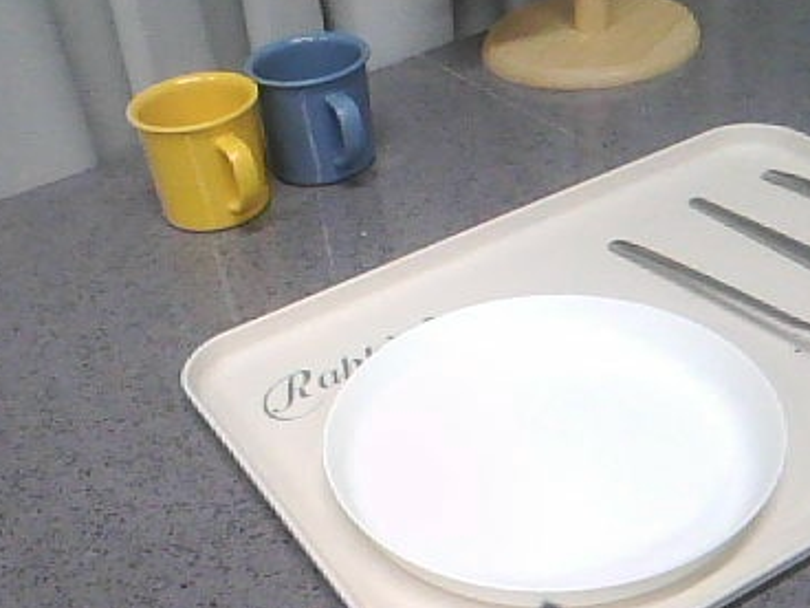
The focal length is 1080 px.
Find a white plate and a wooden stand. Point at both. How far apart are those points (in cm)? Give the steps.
White plate: at (535, 450), depth ≈ 44.8 cm
Wooden stand: at (588, 38), depth ≈ 75.3 cm
Difference across the image ≈ 30.2 cm
Depth difference = 75.3 - 44.8 = 30.5 cm
Straight-line distance = sqrt(difference across the image^2 + depth difference^2) = sqrt(30.2^2 + 30.5^2) = 42.9 cm
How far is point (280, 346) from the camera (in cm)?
53.1
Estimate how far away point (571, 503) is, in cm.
42.3
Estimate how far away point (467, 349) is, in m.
0.499
